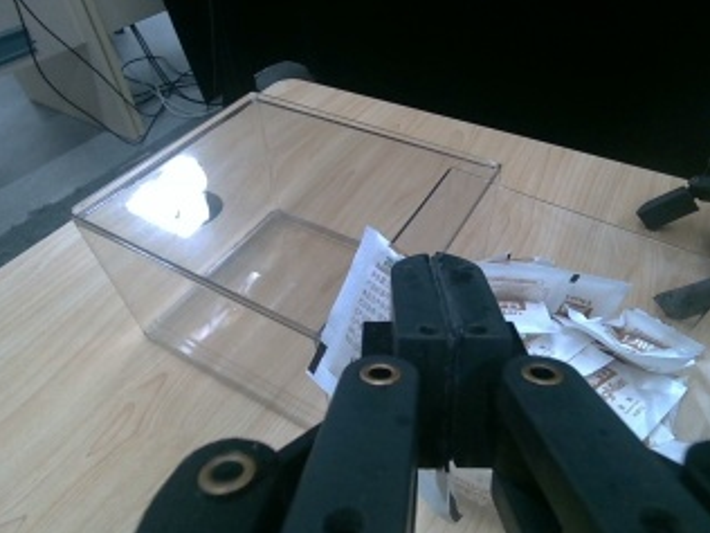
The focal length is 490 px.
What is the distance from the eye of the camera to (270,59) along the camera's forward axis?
1.464 metres

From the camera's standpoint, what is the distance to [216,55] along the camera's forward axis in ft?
4.388

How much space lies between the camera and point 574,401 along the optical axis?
0.064m

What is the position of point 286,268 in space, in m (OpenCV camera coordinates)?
(-0.052, 0.002, 0.380)

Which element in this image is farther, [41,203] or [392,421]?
[41,203]

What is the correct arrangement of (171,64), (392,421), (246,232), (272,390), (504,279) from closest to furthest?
(392,421) → (504,279) → (272,390) → (246,232) → (171,64)

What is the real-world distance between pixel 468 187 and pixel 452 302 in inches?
7.82

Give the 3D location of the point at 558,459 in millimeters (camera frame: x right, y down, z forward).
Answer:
(23, 22, 55)

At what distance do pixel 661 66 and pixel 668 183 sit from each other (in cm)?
43.9

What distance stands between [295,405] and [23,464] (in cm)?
15.5

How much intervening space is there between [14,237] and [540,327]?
146.6 centimetres

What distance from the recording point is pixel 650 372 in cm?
23.9

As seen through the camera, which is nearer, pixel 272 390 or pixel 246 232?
pixel 272 390

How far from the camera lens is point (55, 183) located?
1478 millimetres

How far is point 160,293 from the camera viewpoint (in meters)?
0.268

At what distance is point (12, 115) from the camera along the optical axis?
1763 millimetres

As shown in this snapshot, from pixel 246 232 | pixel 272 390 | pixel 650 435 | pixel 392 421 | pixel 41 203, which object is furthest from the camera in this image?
pixel 41 203

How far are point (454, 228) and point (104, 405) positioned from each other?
239 millimetres

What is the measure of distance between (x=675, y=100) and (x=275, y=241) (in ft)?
2.384

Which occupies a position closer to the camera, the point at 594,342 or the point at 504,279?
the point at 594,342

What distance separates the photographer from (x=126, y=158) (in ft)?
5.109

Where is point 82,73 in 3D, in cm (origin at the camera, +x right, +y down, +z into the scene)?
(-81.3, -57.8, 148.5)

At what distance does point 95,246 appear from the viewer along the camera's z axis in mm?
274
